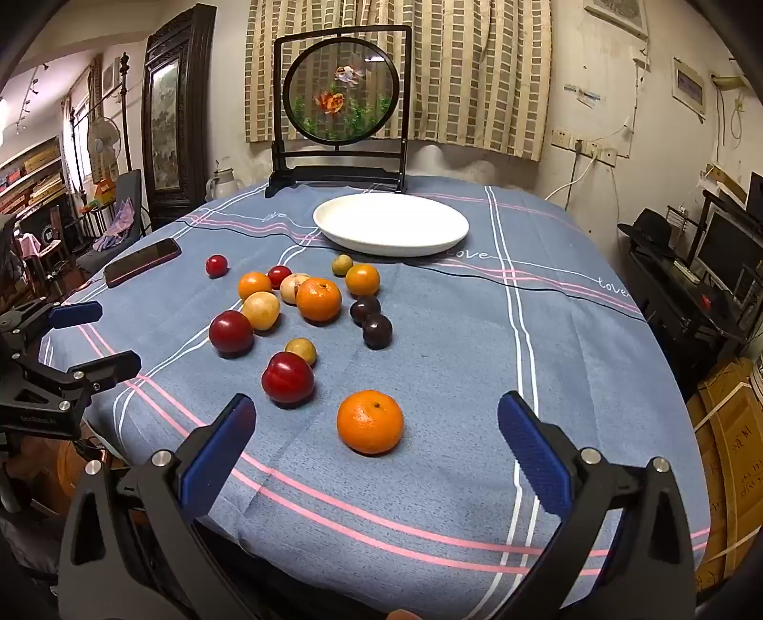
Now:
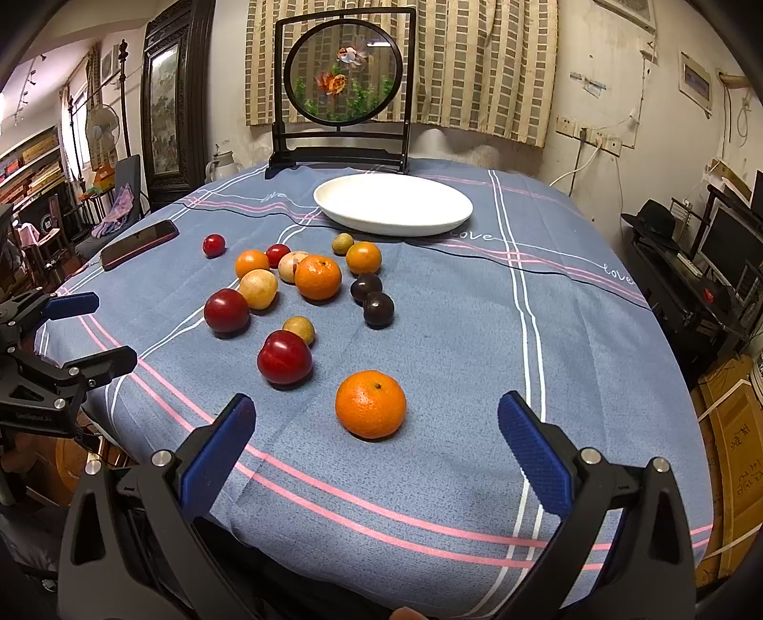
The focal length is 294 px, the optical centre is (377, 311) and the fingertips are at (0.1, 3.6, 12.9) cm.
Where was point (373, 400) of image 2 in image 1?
[372, 417]
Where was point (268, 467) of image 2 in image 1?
[274, 481]
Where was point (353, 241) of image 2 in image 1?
[352, 262]
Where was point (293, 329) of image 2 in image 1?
[295, 350]
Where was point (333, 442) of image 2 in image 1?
[335, 457]
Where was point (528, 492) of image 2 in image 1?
[521, 502]
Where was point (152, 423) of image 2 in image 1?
[161, 438]
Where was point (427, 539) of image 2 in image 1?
[425, 547]
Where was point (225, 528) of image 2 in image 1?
[232, 539]
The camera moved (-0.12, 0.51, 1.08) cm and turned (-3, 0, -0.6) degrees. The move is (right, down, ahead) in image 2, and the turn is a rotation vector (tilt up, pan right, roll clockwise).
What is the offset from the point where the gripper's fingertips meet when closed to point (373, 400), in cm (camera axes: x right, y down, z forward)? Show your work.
Match in image 1: (372, 417)
Lens distortion: small
With the camera's turn undone = (372, 417) rotated by (3, 0, 0.6) degrees = (371, 400)
Disparity in x = 371 − 373 = -2 px, too small to triangulate
Depth by eye ≈ 16.5 cm
Right of the camera ≈ -0.3 cm
Down from the camera ≈ 5.2 cm
From the fingertips = (right, down, depth) − fingertips = (-0.3, 5.2, 16.5) − (0.1, 3.6, 12.9) = (-0.4, 1.6, 3.6) cm
Between the fingers? no
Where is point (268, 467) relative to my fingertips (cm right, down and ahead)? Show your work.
Match in image 1: (274, 481)
Lens distortion: too large to triangulate
Depth by eye ≈ 14.3 cm
Right of the camera ≈ -6.3 cm
Down from the camera ≈ 9.0 cm
From the fingertips = (right, down, depth) − fingertips = (-6.3, 9.0, 14.3) − (0.1, 3.6, 12.9) = (-6.4, 5.4, 1.4) cm
Between the fingers? no
